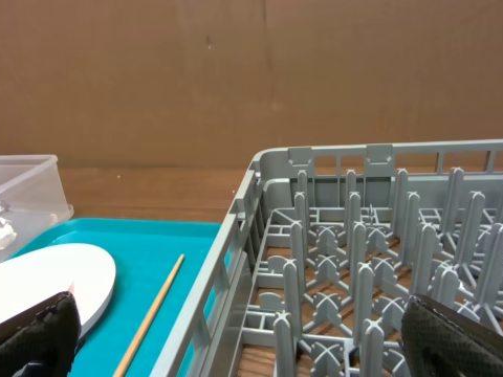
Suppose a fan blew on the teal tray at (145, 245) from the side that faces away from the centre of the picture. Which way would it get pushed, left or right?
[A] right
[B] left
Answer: A
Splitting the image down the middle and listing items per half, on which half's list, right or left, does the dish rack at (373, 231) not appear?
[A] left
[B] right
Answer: A
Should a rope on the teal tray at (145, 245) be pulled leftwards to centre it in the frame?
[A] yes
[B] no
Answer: B
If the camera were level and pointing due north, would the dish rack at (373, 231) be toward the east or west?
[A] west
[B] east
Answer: B
